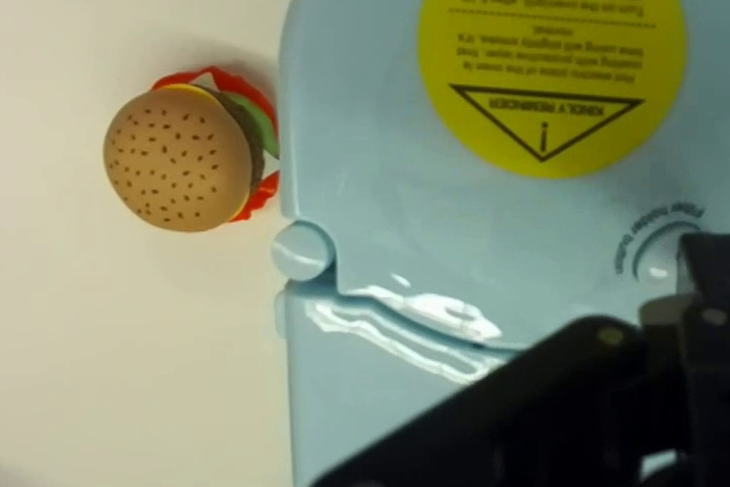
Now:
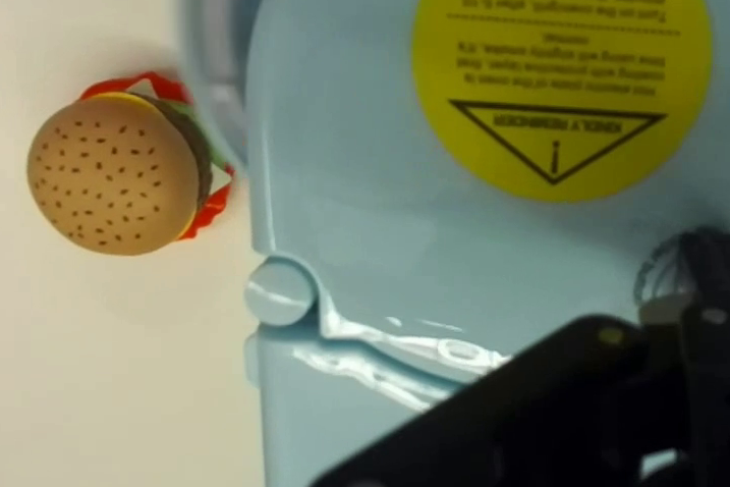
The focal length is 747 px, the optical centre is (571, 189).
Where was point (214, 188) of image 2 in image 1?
[266, 174]
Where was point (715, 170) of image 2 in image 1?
[690, 151]
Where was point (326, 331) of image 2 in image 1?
[342, 288]
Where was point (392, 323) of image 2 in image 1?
[401, 283]
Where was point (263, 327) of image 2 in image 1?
[289, 283]
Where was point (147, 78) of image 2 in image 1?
[209, 72]
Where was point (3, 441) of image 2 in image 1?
[79, 401]
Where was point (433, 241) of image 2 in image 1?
[436, 211]
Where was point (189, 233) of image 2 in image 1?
[244, 214]
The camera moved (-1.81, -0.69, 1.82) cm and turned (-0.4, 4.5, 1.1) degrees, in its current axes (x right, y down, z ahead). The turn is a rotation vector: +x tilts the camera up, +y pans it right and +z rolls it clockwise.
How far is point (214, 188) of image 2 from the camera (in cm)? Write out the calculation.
In image 1: (266, 174)
Lens distortion: small
Corrected for the turn = (266, 174) rotated by (0.4, -4.5, -1.1) degrees = (195, 175)
Shift in x = 195 - 214 = -19 px
Pixels from centre = 195 - 571 = -376 px
Depth = (focal length · move right - pixels from centre · move ahead) / shift = (747 · (-1.81) - (-376) · 1.82) / (-19) = (-1352.07 - (-684.32)) / (-19) = -667.75 / (-19) = 35.1 cm
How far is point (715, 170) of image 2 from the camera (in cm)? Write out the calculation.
In image 1: (690, 151)
Lens distortion: small
Corrected for the turn = (690, 151) rotated by (0.4, -4.5, -1.1) degrees = (630, 144)
Shift in x = 630 - 715 = -85 px
Pixels from centre = 630 - 571 = 59 px
Depth = (focal length · move right - pixels from centre · move ahead) / shift = (747 · (-1.81) - 59 · 1.82) / (-85) = (-1352.07 - 107.38) / (-85) = -1459.45 / (-85) = 17.2 cm
